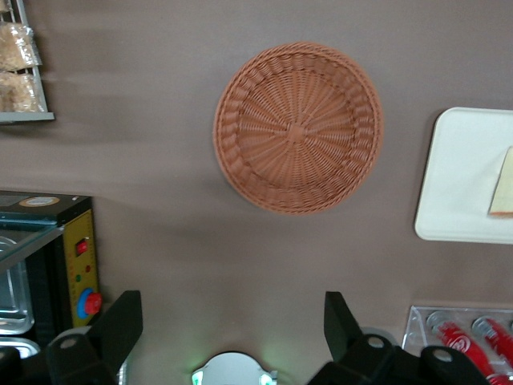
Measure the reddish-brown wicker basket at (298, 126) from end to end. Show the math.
True size ≈ 29.2 cm
Edges: (271, 210), (325, 46)
Size in the image = sqrt((325 - 271)^2 + (210 - 46)^2) = 173 px
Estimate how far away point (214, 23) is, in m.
0.54
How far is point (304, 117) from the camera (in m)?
0.58
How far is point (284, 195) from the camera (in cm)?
60.0
